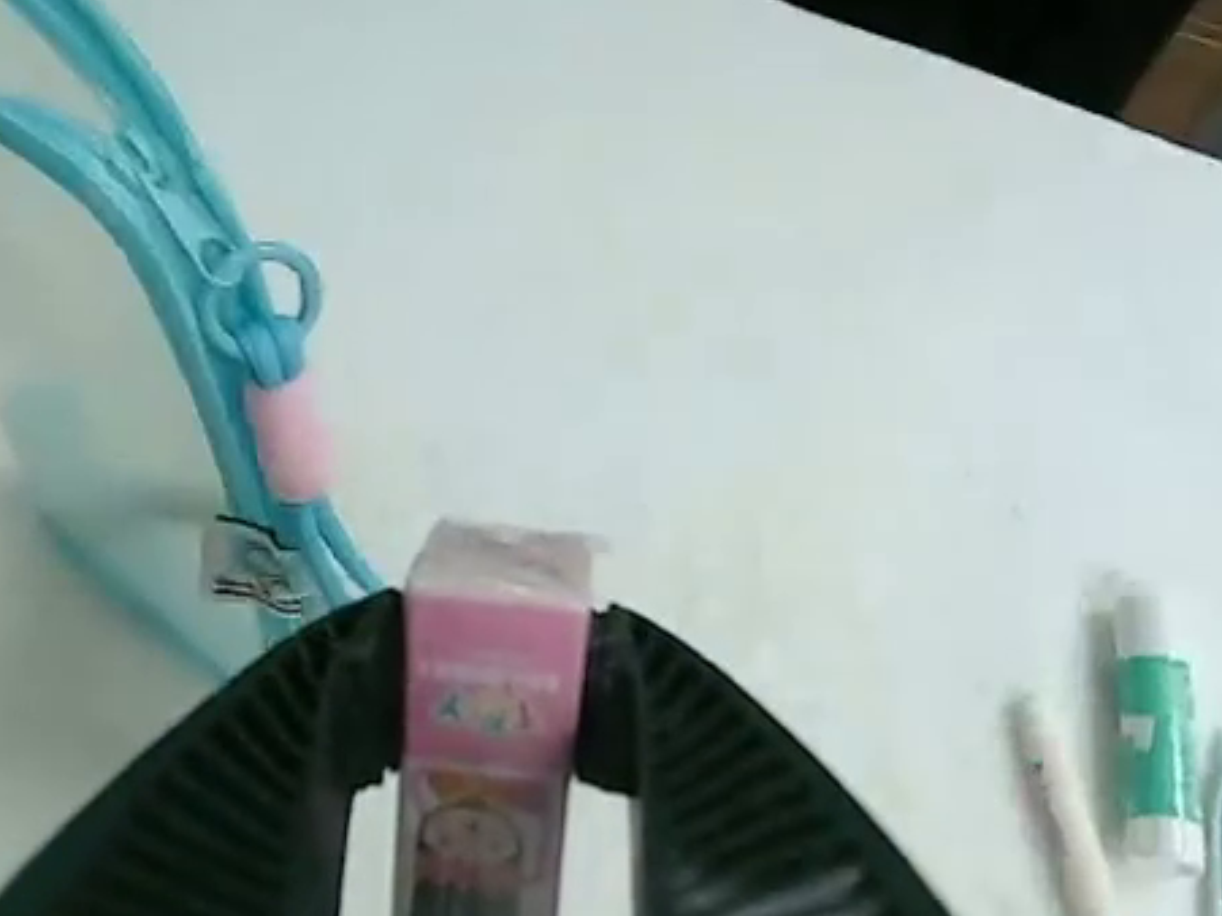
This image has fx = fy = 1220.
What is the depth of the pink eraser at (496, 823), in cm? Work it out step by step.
Actual size ≈ 1.8 cm
Opposite edges: (399, 819), (561, 827)
Size in the image = √((561 - 399)² + (827 - 819)²) = 162 px
Distance from the camera = focal length · actual size / size in the image = 1220 · 1.8 / 162 = 13.6 cm
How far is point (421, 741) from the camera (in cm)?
13.0
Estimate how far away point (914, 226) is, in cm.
46.6
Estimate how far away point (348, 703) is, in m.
0.118
